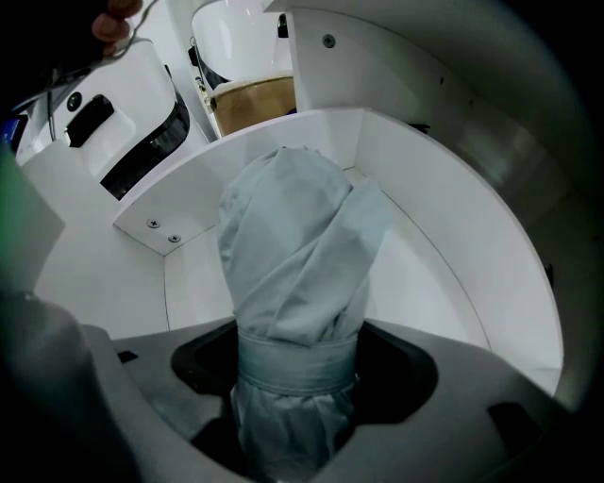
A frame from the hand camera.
Relative to the camera, is the spot at pixel (383, 296) farther off than the folded pale grey-blue umbrella at (293, 274)? Format: JSON
Answer: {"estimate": true}
Give the depth of the spot at pixel (424, 259) relative to the camera. Give it in mm. No need to be exact. Format: JSON
Answer: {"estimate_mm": 111}
How far does the spot at pixel (411, 307) lie from the point of view of this shot? Give it in mm. No need to be exact. Format: JSON
Answer: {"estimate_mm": 97}
How much distance separates the camera from the spot at pixel (403, 176)? Give it in mm. No need to be exact. Format: JSON
Answer: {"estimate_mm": 115}
